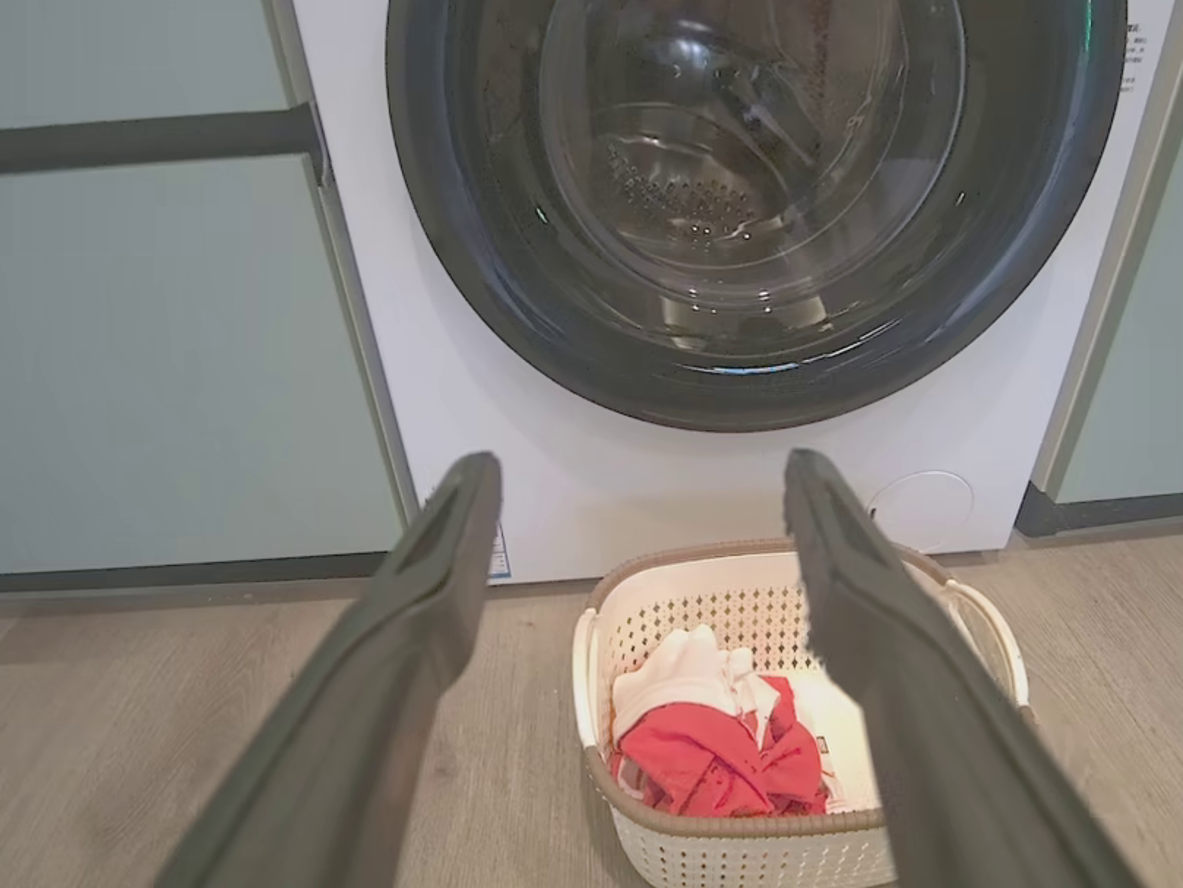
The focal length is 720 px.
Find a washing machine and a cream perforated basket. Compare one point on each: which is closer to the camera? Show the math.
Washing machine: pixel (730, 113), depth ≈ 52.7 cm
Cream perforated basket: pixel (730, 859), depth ≈ 44.9 cm
Comparison: 44.9 < 52.7
Closer to the camera: cream perforated basket
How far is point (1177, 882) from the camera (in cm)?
51.3
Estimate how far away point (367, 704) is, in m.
0.067
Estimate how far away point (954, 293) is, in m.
0.558
